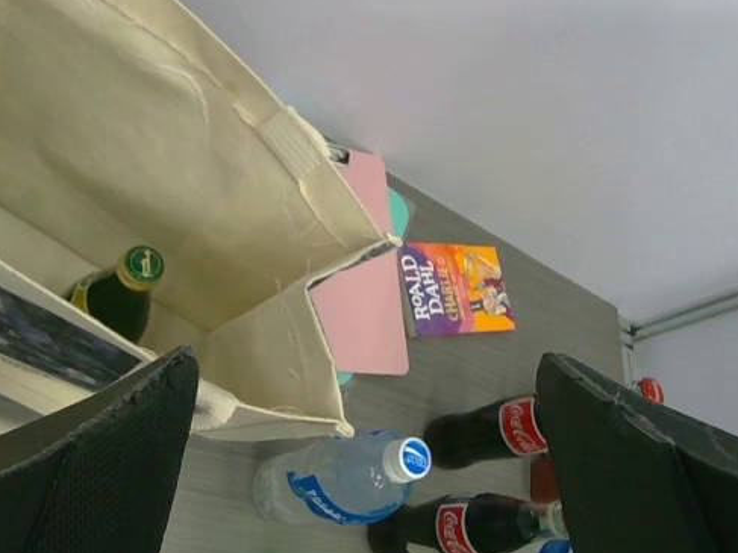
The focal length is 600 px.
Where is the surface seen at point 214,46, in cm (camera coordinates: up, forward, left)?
(12.9, 33.8, 8.7)

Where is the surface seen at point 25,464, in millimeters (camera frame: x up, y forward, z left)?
(-24, 77, 44)

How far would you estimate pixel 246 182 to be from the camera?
0.38 metres

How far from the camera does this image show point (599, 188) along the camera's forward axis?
0.82 metres

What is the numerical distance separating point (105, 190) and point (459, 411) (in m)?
0.49

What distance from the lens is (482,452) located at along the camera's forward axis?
639 millimetres

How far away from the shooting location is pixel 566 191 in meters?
0.83

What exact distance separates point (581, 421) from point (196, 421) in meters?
0.20

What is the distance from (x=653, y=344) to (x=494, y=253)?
0.44m

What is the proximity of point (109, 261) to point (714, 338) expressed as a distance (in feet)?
3.15

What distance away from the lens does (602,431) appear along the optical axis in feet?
0.34

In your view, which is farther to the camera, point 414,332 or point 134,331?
point 414,332

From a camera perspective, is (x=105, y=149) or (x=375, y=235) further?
(x=105, y=149)

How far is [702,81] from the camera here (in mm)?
650

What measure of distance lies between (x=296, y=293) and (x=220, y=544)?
12.53 inches

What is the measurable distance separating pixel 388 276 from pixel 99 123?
1.353ft

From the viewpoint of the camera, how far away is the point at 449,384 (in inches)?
29.82

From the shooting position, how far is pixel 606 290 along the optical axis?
1.04m

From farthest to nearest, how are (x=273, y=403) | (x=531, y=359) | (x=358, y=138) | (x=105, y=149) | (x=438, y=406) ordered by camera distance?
(x=531, y=359), (x=358, y=138), (x=438, y=406), (x=105, y=149), (x=273, y=403)

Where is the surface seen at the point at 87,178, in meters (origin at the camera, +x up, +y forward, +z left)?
(0.075, 0.458, 0.215)

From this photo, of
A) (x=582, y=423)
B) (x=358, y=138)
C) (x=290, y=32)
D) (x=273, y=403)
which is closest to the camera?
(x=582, y=423)

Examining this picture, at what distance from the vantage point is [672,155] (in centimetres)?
74.9

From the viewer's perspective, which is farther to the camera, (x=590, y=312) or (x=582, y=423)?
(x=590, y=312)
